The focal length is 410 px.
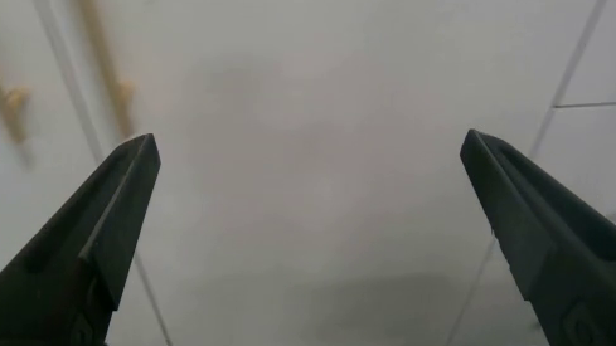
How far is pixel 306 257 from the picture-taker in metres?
0.456

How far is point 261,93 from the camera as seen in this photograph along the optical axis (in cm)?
31.0

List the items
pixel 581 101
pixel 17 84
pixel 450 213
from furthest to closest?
1. pixel 450 213
2. pixel 581 101
3. pixel 17 84

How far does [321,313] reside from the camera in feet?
1.777

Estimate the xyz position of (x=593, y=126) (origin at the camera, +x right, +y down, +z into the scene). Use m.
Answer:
(0.263, -0.043, 0.385)

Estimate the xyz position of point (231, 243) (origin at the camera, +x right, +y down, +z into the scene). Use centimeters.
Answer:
(-8.0, 7.4, 42.3)

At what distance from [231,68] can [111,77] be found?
8.4 centimetres

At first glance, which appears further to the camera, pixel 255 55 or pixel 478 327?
pixel 478 327

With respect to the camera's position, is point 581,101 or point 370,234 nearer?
point 581,101

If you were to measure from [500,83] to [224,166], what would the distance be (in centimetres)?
23.9

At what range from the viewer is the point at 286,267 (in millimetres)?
463

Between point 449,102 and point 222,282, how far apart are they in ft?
1.018

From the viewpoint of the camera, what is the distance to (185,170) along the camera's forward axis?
350 mm

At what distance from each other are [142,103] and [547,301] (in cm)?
28.5

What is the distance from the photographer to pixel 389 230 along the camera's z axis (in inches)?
17.41

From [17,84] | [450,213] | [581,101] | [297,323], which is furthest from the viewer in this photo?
[297,323]

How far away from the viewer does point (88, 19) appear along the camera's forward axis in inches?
9.79

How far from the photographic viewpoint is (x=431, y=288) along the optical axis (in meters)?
0.533

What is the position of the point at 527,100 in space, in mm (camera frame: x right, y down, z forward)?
(186, -62, 352)

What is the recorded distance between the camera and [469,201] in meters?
0.429

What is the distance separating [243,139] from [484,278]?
1.248 feet

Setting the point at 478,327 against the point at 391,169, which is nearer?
the point at 391,169

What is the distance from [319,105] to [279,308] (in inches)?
12.01
